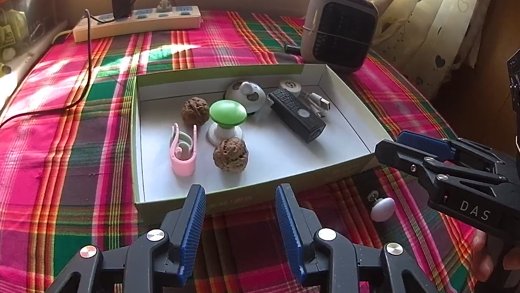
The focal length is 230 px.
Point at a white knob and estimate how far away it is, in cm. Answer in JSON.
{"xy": [384, 207], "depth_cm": 16.3}
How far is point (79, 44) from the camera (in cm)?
33.3
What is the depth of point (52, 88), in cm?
23.8
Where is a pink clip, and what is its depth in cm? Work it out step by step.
Location: (182, 146)
Endpoints: (169, 149), (196, 150)
Apparent span = sqrt((196 - 169)**2 + (150 - 149)**2) = 27 px
Actual span ~ 2.2 cm
Distance from the camera = focal length * actual span / apparent span = 230 * 2.2 / 27 = 18.7 cm
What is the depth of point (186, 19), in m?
0.385
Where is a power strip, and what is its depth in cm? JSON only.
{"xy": [184, 17], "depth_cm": 38.1}
